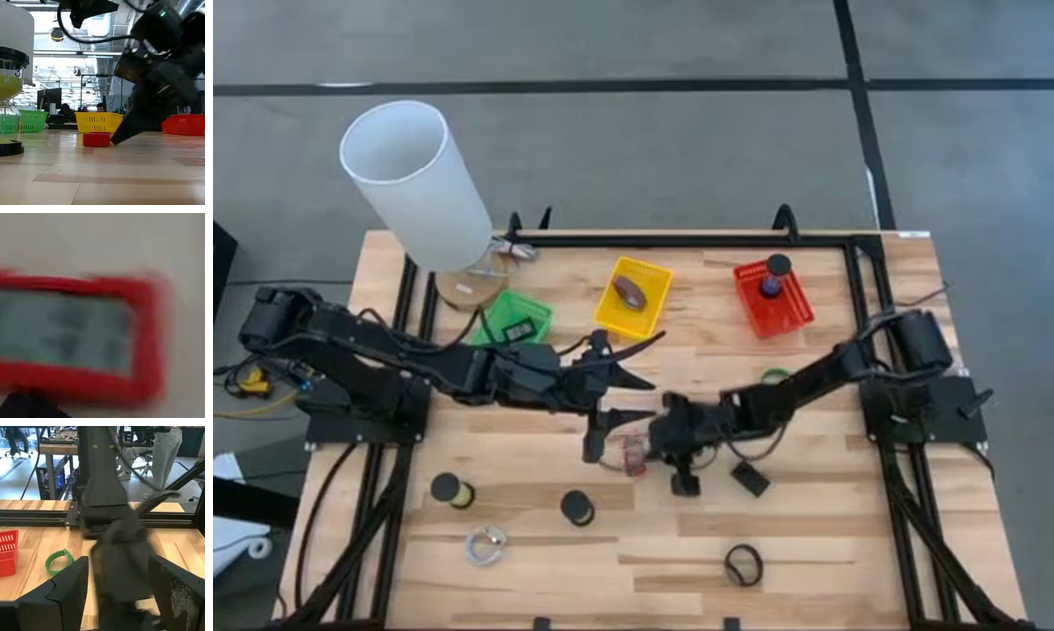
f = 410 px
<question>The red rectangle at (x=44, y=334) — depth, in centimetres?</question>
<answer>11.6</answer>
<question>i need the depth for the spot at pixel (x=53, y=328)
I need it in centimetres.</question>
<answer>11.8</answer>
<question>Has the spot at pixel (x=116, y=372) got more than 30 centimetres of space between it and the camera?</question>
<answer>No</answer>
